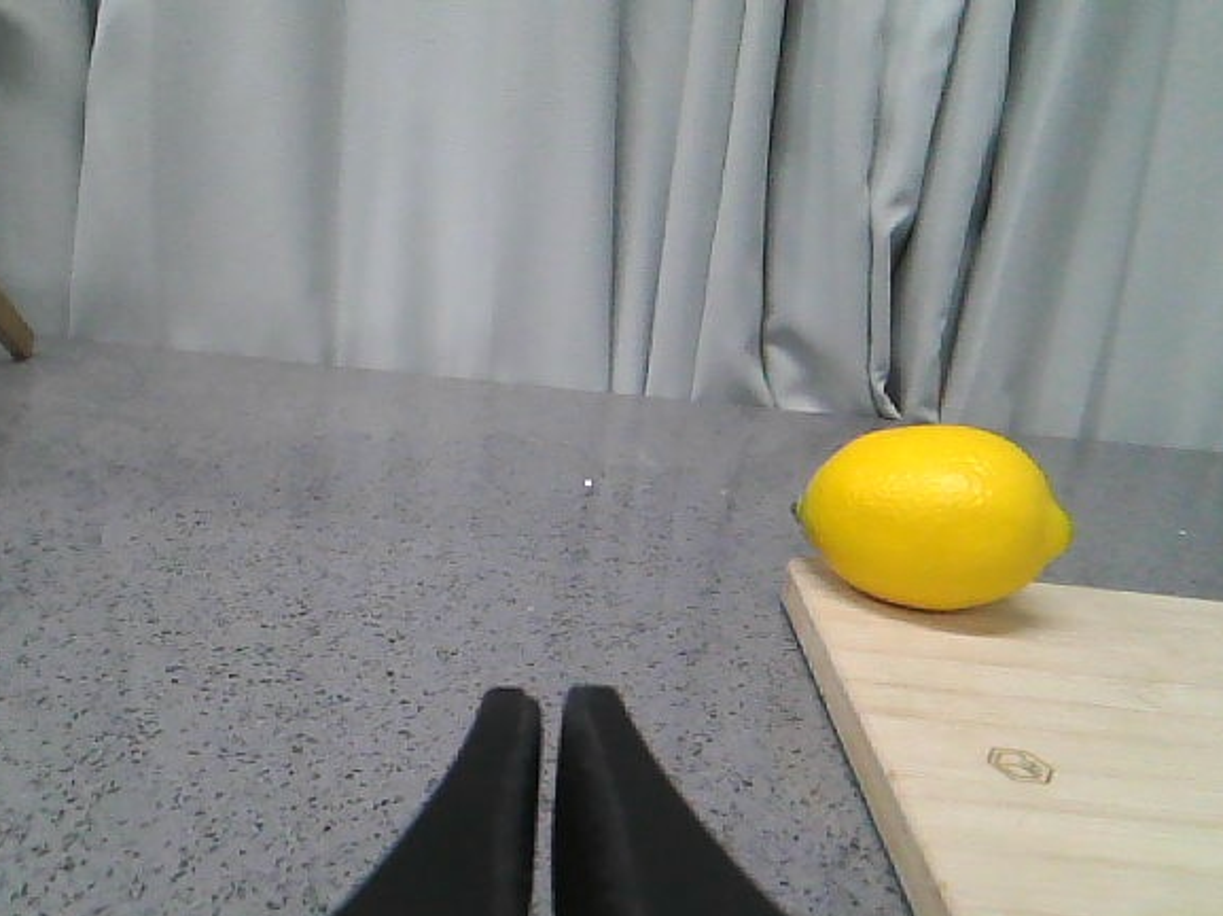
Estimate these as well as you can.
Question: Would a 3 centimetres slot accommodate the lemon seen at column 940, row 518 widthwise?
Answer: no

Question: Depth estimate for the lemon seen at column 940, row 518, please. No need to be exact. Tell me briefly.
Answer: Looks like 35 centimetres.

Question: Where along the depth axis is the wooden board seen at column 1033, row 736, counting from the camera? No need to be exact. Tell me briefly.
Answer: Estimated at 31 centimetres.

